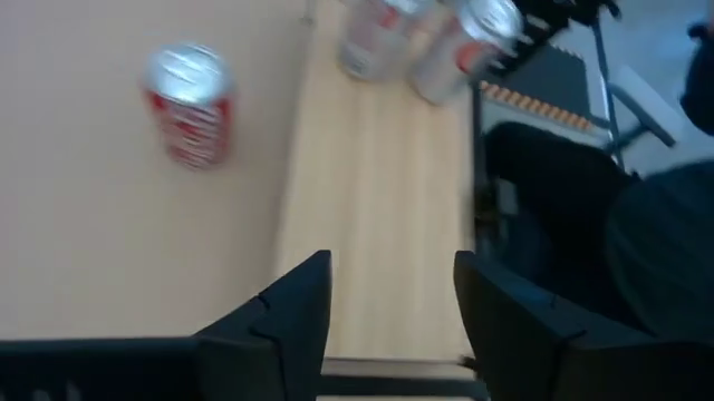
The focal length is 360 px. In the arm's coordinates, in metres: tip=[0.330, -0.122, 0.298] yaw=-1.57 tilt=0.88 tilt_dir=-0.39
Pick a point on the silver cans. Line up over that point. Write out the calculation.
Silver cans: pixel (463, 46)
Going straight down, the gripper lands at: (252, 340)
Error right in the image ≈ 0.138 m
Error up in the image ≈ 0.255 m
Image right, in the arm's axes = (cos(yaw), sin(yaw)) = (cos(-1.57), sin(-1.57)) = (0.001, -1.000)
Image up, in the arm's axes = (-sin(yaw), cos(yaw)) = (1.000, 0.001)
Move = error right × image right + error up × image up = 0.138 × (0.001, -1.000) + 0.255 × (1.000, 0.001) = (0.255, -0.138) m
New position = tip + move = (0.330, -0.122) + (0.255, -0.138) = (0.585, -0.260) m
Distance to move = √(0.255² + (-0.138)²) = 0.290 m
Lined up already (within 0.02 m)? 0.290 ≥ 0.02, so no
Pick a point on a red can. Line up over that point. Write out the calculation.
Red can: pixel (191, 103)
Going straight down, the gripper lands at: (252, 340)
Error right in the image ≈ -0.083 m
Error up in the image ≈ 0.152 m
Image right, in the arm's axes = (cos(yaw), sin(yaw)) = (cos(-1.57), sin(-1.57)) = (0.001, -1.000)
Image up, in the arm's axes = (-sin(yaw), cos(yaw)) = (1.000, 0.001)
Move = error right × image right + error up × image up = -0.083 × (0.001, -1.000) + 0.152 × (1.000, 0.001) = (0.152, 0.083) m
New position = tip + move = (0.330, -0.122) + (0.152, 0.083) = (0.482, -0.039) m
Distance to move = √(0.152² + 0.083²) = 0.173 m
Lined up already (within 0.02 m)? 0.173 ≥ 0.02, so no
